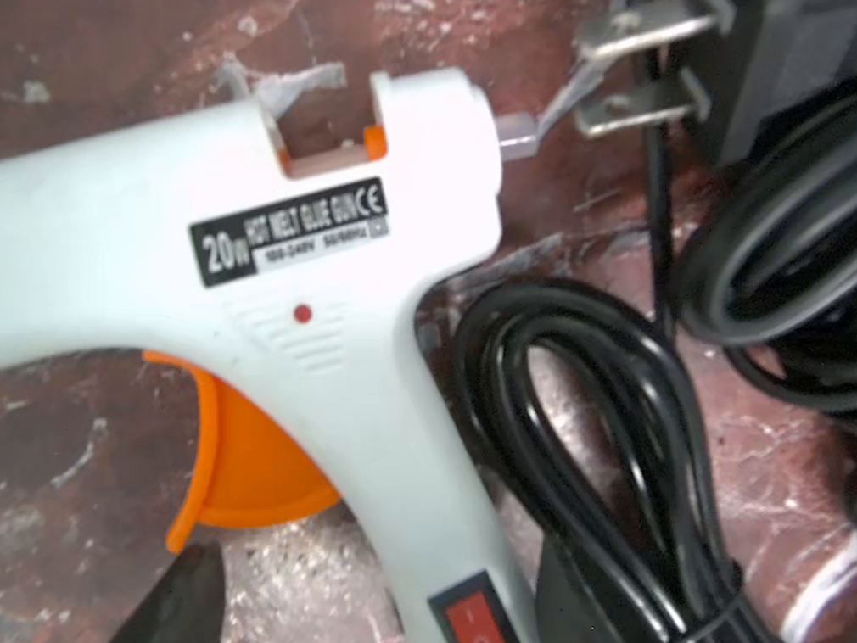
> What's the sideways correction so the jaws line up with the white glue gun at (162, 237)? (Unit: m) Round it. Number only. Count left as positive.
+0.03
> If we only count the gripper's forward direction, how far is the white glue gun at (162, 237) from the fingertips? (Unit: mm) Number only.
13
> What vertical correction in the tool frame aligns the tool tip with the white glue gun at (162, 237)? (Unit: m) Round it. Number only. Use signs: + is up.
+0.05
